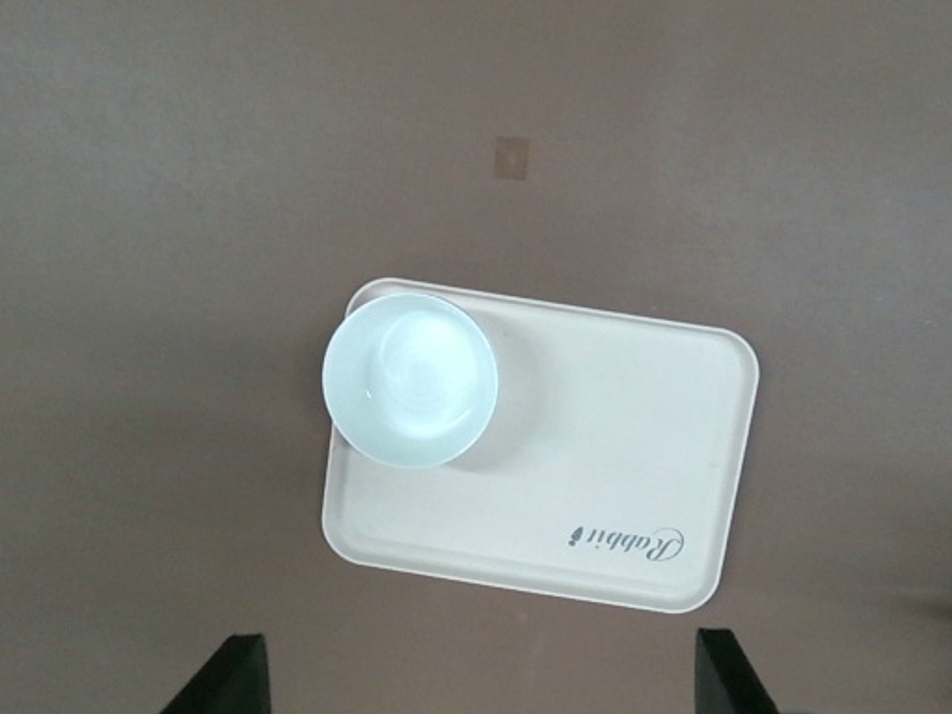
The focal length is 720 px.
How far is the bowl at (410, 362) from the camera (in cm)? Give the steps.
Actual size ≈ 12.0 cm
Edges: (410, 293), (410, 466)
Size in the image = 466 − 293 = 173 px
Distance = focal length × actual size ÷ size in the image = 720 × 12.0 ÷ 173 = 49.9 cm
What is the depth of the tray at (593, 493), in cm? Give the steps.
Actual size ≈ 21.9 cm
Edges: (515, 587), (559, 305)
Size in the image = √((559 − 515)² + (587 − 305)²) = 285 px
Distance = focal length × actual size ÷ size in the image = 720 × 21.9 ÷ 285 = 55.3 cm
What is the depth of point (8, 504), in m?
0.565
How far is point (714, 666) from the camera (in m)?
0.132
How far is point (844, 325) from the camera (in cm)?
52.7
